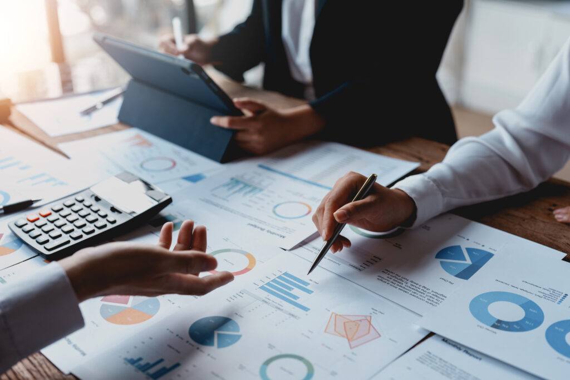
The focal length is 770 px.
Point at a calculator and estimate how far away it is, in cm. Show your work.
Pixel: (90, 216)
Endpoints: (20, 238), (162, 191)
Apparent span = √((162 - 20)² + (238 - 191)²) = 150 px
Real span ≈ 16.5 cm
Depth = focal length × real span / apparent span = 770 × 16.5 / 150 = 84.7 cm
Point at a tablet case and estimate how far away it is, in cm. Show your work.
Pixel: (175, 120)
Endpoints: (123, 95), (231, 148)
Apparent span = √((231 - 123)² + (148 - 95)²) = 120 px
Real span ≈ 17.3 cm
Depth = focal length × real span / apparent span = 770 × 17.3 / 120 = 111.0 cm
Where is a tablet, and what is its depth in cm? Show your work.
Pixel: (168, 74)
Endpoints: (93, 38), (242, 113)
Apparent span = √((242 - 93)² + (113 - 38)²) = 167 px
Real span ≈ 22.9 cm
Depth = focal length × real span / apparent span = 770 × 22.9 / 167 = 105.6 cm
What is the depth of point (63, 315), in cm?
66.8
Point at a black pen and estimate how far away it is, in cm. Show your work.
Pixel: (342, 226)
Endpoints: (308, 274), (375, 174)
Apparent span = √((375 - 308)² + (274 - 174)²) = 120 px
Real span ≈ 12.5 cm
Depth = focal length × real span / apparent span = 770 × 12.5 / 120 = 80.2 cm
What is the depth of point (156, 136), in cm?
111.6
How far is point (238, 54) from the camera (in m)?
1.40
